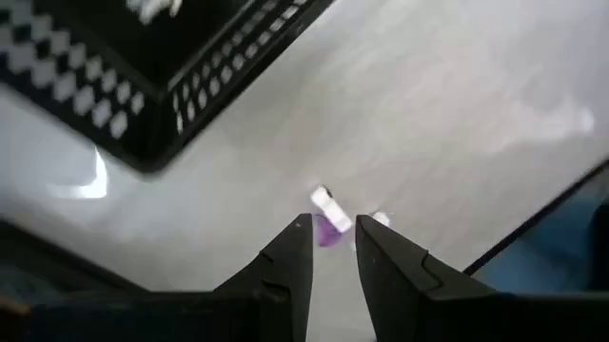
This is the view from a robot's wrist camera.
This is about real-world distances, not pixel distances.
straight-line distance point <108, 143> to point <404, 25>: 16.3 cm
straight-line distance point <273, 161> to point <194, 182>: 4.9 cm
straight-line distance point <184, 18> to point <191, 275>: 16.3 cm
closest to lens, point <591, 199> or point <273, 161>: Point <273, 161>
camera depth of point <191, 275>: 21.4 cm
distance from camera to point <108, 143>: 10.8 cm
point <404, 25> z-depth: 17.7 cm
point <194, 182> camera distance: 18.5 cm
